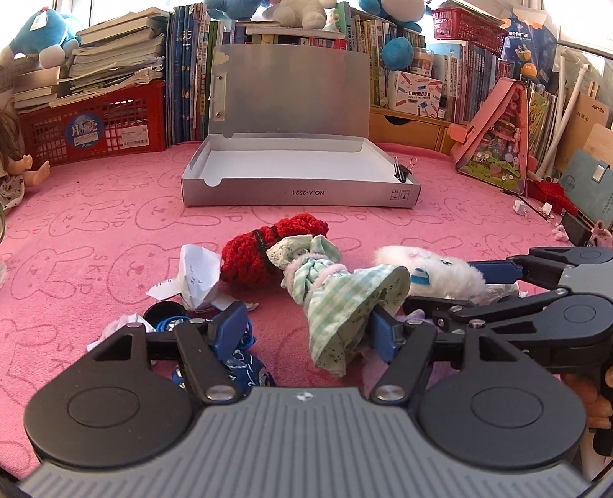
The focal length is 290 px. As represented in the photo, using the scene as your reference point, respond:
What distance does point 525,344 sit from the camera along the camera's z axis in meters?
0.09

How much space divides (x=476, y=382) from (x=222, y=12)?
2.286ft

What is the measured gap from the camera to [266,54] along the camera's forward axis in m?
0.47

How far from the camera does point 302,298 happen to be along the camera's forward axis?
0.15 m

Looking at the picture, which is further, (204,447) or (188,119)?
(188,119)

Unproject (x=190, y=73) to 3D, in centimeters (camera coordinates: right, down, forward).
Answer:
(-22.2, -32.2, 45.2)

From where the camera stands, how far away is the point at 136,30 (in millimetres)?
349

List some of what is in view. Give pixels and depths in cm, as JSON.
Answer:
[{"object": "green checked doll dress", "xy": [337, 302], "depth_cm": 13.1}, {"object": "blue patterned cloth", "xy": [245, 364], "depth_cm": 13.9}, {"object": "red crate", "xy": [92, 126], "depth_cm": 43.3}, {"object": "black binder clip", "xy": [400, 170], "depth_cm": 39.5}, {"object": "open silver box", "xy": [299, 191], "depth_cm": 32.9}]

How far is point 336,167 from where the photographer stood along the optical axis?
46.1cm

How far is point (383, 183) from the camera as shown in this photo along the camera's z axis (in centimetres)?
34.2

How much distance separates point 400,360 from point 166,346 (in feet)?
0.25

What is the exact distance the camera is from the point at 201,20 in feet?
1.30

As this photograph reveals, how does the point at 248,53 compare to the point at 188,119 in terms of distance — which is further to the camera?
the point at 188,119

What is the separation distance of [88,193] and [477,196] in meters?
0.66

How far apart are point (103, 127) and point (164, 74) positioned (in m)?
0.17

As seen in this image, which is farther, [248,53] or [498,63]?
[498,63]

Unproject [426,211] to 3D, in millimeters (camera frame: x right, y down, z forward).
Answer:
(167, -41, 373)

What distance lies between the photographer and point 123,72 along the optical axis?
377 mm
